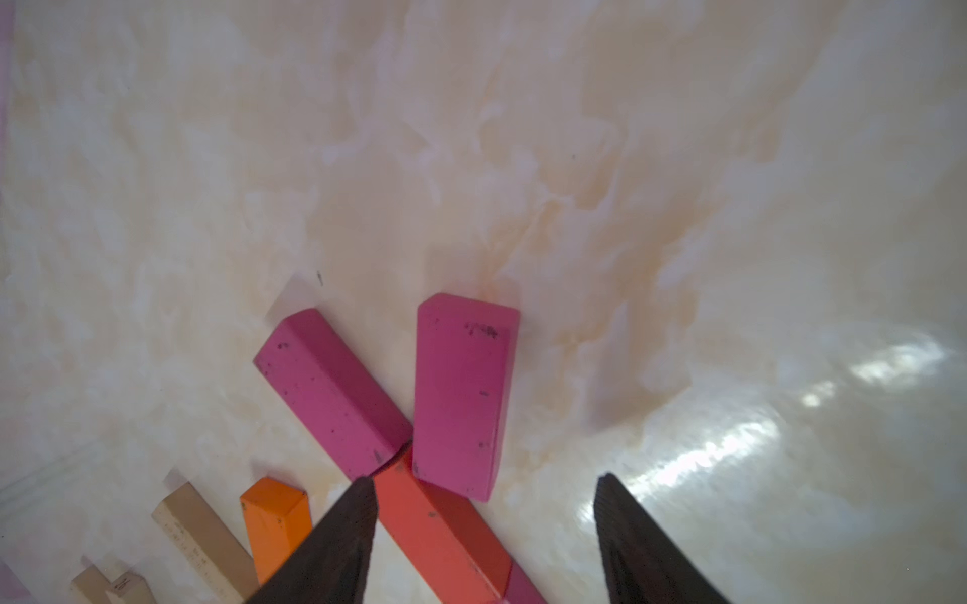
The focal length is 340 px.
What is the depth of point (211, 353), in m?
0.16
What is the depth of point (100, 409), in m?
0.22
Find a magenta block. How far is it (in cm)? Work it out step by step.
Pixel: (307, 361)
Edge pixels: (277, 327), (387, 461)
Span in the image = sqrt((387 - 277)^2 + (461 - 327)^2) = 173 px
Actual span: about 6.1 cm
Distance = focal length * actual span / span in the image = 340 * 6.1 / 173 = 12.0 cm
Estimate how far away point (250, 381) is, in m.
0.16
